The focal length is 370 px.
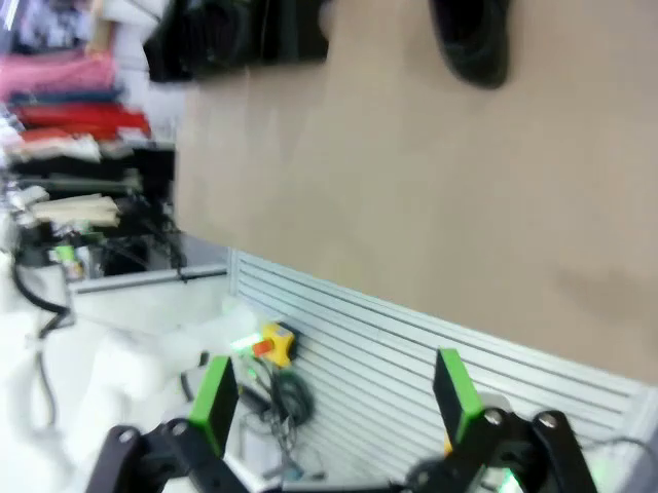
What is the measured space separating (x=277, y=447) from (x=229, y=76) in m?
0.967

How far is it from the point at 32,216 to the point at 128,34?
5058 mm

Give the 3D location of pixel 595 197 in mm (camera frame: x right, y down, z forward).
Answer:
(282, -59, 322)

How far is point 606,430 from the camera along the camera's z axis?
0.413 metres

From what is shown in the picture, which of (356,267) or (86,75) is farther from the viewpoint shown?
(86,75)

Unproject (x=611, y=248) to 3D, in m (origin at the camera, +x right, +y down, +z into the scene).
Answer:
(0.298, -0.006, 0.315)

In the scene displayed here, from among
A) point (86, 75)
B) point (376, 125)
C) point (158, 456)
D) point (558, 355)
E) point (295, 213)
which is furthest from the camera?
point (86, 75)

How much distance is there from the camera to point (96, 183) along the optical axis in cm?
165.0

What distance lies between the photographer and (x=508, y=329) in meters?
0.407

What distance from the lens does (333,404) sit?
807mm

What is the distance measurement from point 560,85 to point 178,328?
895 millimetres

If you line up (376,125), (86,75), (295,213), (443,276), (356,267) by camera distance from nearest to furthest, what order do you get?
(443,276)
(376,125)
(356,267)
(295,213)
(86,75)

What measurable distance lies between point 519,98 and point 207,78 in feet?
2.343

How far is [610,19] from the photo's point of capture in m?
0.266

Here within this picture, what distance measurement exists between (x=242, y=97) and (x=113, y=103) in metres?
1.384

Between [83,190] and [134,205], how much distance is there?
0.972m

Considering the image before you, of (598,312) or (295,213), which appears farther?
(295,213)

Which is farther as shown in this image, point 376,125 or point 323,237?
point 323,237

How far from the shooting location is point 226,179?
0.762 metres

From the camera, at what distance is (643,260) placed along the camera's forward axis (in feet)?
0.952

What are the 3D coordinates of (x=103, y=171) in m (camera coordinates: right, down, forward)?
(-1.182, -0.431, 1.677)

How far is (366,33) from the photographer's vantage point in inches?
19.37

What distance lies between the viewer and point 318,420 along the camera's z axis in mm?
846
